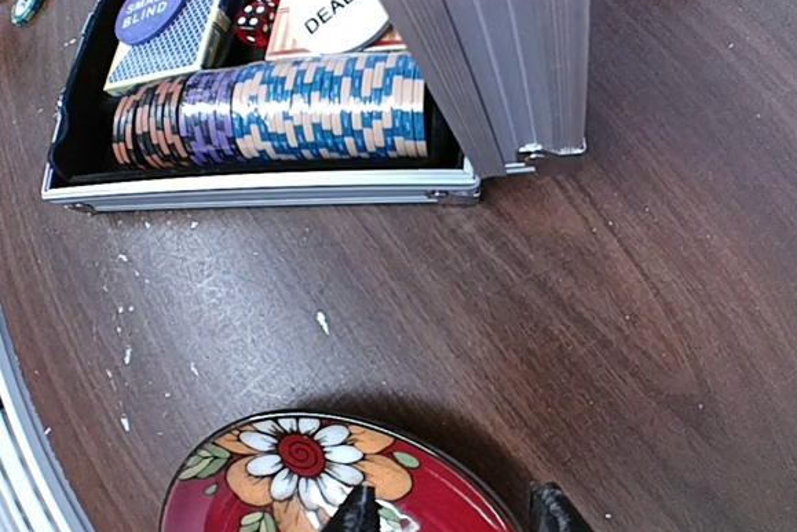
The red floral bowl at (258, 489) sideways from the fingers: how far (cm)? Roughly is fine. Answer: 8 to the left
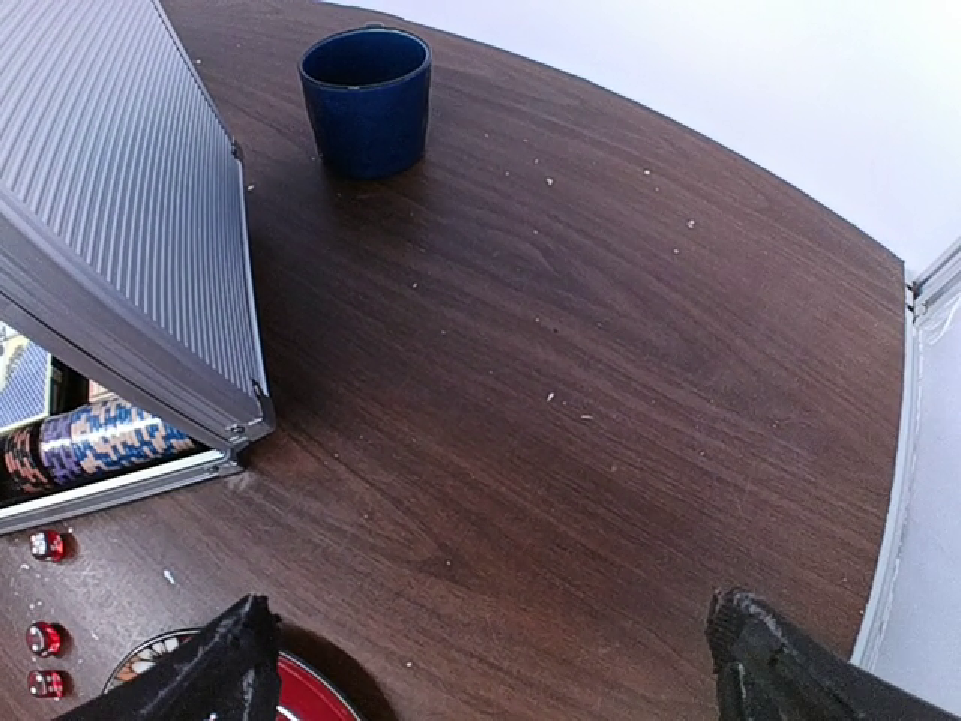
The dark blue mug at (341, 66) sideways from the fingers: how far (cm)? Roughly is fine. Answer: 11 to the left
